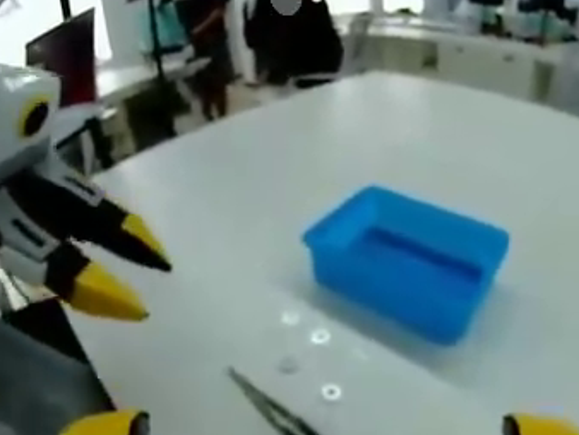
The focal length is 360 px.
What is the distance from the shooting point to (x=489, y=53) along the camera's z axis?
2.039 meters

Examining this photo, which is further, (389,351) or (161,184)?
(161,184)

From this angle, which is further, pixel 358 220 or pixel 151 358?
pixel 358 220

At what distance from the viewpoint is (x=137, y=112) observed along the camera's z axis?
8.550 ft

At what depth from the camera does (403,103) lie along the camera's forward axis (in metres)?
0.858

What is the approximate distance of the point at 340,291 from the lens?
0.346 meters

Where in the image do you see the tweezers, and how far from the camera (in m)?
[283,422], 0.240 m

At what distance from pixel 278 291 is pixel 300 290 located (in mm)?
23

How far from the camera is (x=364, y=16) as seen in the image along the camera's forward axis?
5.996ft

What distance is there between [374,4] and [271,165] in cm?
544.7

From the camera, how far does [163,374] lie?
0.287m

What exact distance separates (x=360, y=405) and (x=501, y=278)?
8.14 inches

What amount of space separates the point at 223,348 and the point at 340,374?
106 millimetres

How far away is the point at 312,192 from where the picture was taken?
1.710 feet

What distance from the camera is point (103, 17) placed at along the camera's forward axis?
10.865 ft

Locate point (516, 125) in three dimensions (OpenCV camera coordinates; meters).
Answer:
(0.514, -0.220, 0.697)

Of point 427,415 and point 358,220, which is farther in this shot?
point 358,220

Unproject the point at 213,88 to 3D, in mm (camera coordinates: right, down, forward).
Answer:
(-536, -894, 2366)
